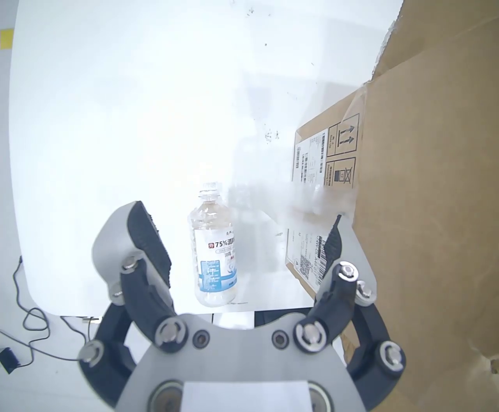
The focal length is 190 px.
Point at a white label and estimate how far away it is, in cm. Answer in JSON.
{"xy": [217, 270], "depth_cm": 25.8}
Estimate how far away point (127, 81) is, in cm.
26.3
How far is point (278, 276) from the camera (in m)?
0.34
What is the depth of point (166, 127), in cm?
28.0
